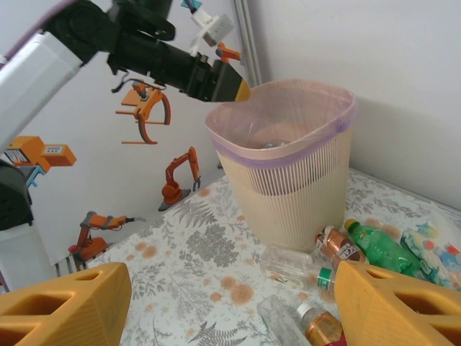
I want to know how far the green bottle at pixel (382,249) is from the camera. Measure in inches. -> 20.4
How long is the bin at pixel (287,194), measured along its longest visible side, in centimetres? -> 36.6
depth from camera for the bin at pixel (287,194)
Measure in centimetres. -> 49.4
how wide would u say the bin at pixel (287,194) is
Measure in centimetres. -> 25.0
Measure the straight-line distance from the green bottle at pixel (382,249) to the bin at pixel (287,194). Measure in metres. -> 0.209
